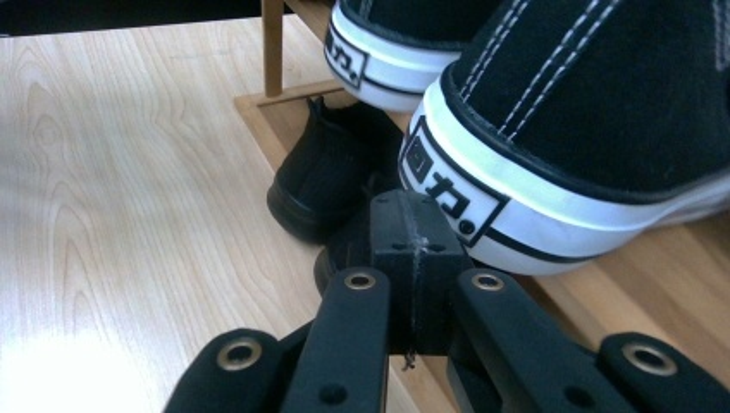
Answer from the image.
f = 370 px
Operator: I'd like to know which is nearer the camera: the point at (x=90, y=245) or the point at (x=33, y=353). Answer in a sentence.
Robot: The point at (x=33, y=353) is nearer the lens.
Operator: Guess how far the point at (x=129, y=272) is from the lens. Tell me briefly.
Robot: Around 29.6 cm.
Operator: does the camera sit more than 11 cm from the point at (x=86, y=365)
True or false?
Robot: True.
Operator: depth from camera for the point at (x=142, y=300)
Tell me briefly.
Robot: 28.5 cm from the camera.
Operator: From where the camera is, is the point at (x=283, y=205) the more distant one compared to the point at (x=525, y=298)? True or false?
Robot: True.
